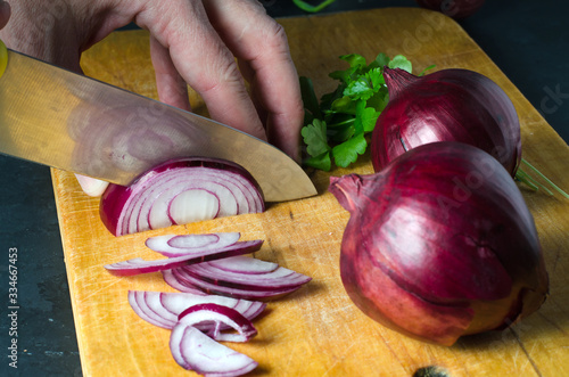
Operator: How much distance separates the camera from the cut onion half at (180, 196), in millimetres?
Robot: ~448 mm.
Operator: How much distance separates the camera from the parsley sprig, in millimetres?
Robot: ~486 mm.
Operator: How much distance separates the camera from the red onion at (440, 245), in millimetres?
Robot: ~365 mm.
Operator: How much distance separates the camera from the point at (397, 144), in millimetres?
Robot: ~432 mm.
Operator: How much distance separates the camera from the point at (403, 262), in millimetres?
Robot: ~369 mm.
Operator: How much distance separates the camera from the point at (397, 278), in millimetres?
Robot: ~370 mm.
